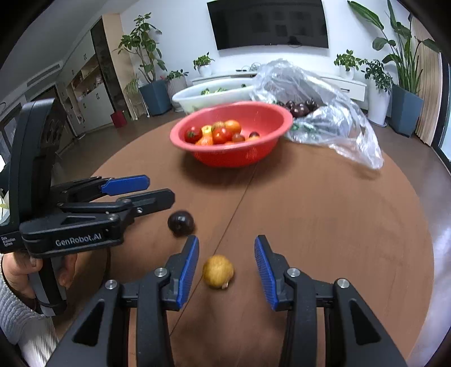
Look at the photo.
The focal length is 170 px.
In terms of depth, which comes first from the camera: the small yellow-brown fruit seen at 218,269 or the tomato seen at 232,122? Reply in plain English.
The small yellow-brown fruit is in front.
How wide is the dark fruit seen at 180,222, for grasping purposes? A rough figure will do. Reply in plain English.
That'd be about 3 centimetres.
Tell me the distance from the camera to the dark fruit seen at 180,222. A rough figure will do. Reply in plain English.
It's about 17 centimetres away.
